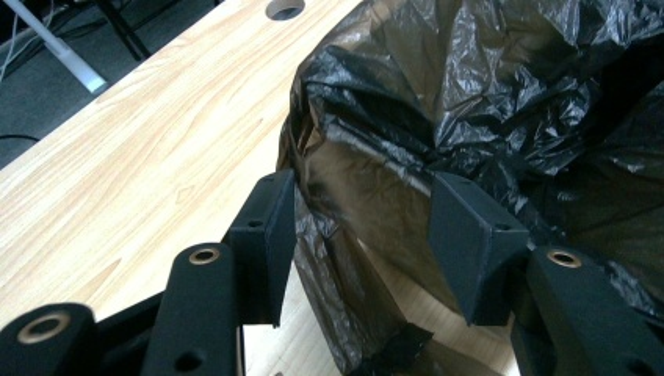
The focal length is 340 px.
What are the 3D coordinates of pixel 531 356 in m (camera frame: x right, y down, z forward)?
(0.039, 0.033, 0.066)

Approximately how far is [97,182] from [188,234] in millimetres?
123

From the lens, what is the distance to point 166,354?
0.159 feet

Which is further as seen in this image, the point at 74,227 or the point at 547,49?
the point at 74,227

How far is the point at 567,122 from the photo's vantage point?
17.1 centimetres

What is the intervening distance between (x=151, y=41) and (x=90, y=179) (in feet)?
4.493

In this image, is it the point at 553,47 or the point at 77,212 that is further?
the point at 77,212

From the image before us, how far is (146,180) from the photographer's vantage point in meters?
0.320

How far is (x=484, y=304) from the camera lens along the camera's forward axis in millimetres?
79

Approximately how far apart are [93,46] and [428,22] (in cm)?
181.8

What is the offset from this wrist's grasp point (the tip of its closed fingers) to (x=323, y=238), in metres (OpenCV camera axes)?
(-0.014, 0.019, 0.065)

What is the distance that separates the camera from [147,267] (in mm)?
277

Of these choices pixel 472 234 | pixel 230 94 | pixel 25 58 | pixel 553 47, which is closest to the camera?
pixel 472 234

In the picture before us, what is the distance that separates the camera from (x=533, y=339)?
0.069m

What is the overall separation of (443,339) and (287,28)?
35.8cm

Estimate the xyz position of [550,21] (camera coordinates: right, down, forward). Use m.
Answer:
(0.102, -0.078, 0.158)

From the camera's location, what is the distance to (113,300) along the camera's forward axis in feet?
0.878

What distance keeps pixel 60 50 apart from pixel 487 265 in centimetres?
190.1

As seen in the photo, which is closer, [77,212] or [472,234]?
[472,234]

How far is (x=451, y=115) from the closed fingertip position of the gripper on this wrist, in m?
0.098

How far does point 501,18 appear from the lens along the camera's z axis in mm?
176

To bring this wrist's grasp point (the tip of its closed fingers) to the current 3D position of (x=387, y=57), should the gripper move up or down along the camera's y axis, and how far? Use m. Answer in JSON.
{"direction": "up", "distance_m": 0.072}

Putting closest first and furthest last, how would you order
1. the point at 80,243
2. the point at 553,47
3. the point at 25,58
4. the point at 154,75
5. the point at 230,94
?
the point at 553,47 < the point at 80,243 < the point at 230,94 < the point at 154,75 < the point at 25,58

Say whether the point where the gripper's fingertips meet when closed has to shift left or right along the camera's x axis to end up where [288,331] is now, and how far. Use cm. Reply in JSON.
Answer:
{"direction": "left", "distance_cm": 4.0}

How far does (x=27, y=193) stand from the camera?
33.3cm

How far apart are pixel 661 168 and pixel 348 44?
0.146 metres

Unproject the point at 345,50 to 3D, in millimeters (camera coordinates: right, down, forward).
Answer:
(6, -65, 160)
